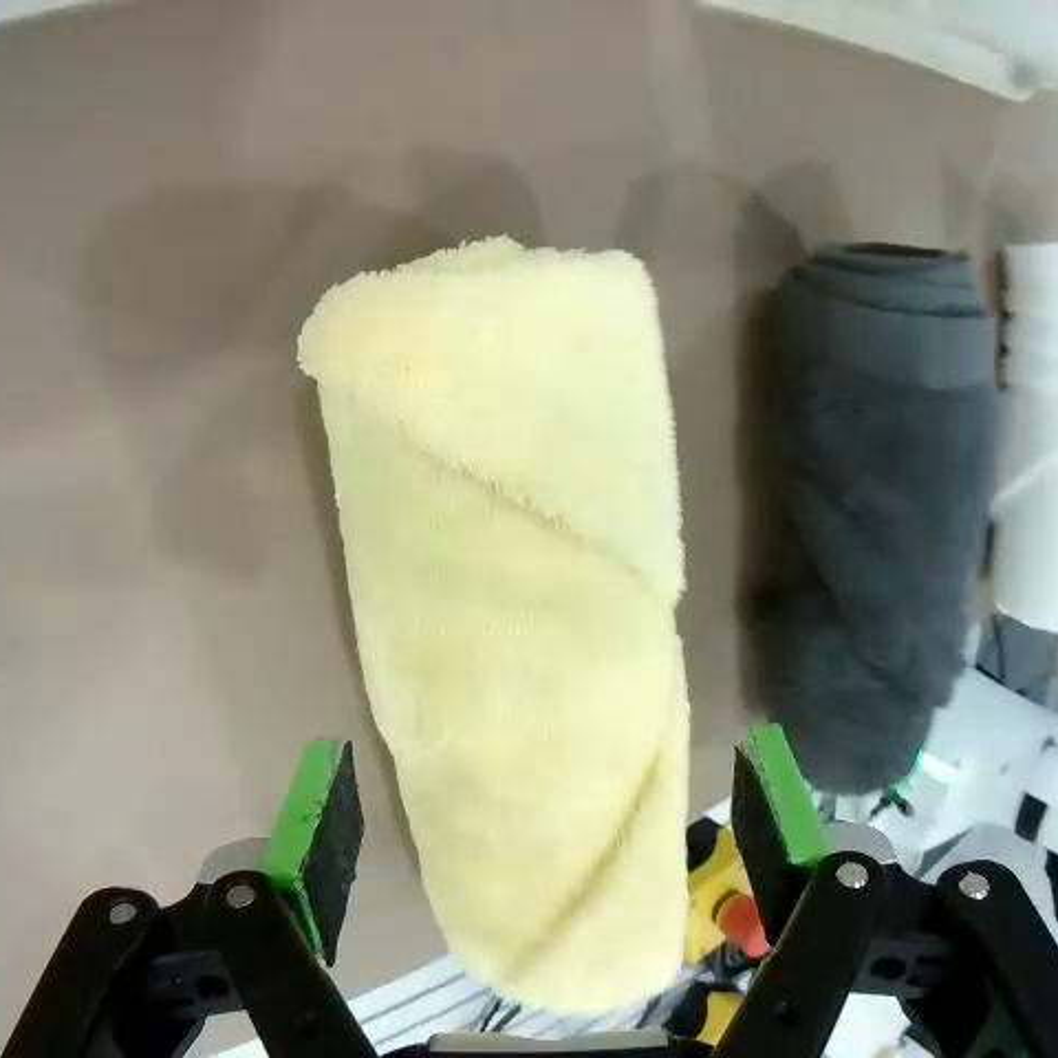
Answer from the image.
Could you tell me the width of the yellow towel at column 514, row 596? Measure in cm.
7.8 centimeters.
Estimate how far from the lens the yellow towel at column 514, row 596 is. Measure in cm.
16.3 centimeters.
